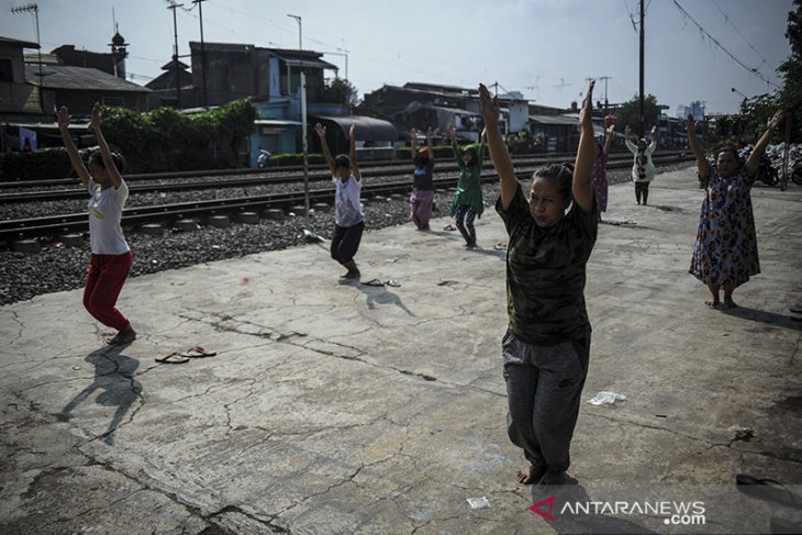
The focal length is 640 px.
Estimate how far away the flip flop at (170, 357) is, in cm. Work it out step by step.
Opposite edges: (154, 359), (189, 359)
True span ≈ 30.1 cm
Span in the image = 189 − 154 = 35 px
Distance from the camera = focal length × true span / span in the image = 640 × 30.1 / 35 = 550.4 cm
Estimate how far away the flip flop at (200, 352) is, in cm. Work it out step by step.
Opposite edges: (184, 354), (216, 352)
True span ≈ 28.8 cm
Span in the image = √((216 − 184)² + (354 − 352)²) = 32 px
Distance from the camera = focal length × true span / span in the image = 640 × 28.8 / 32 = 576.0 cm
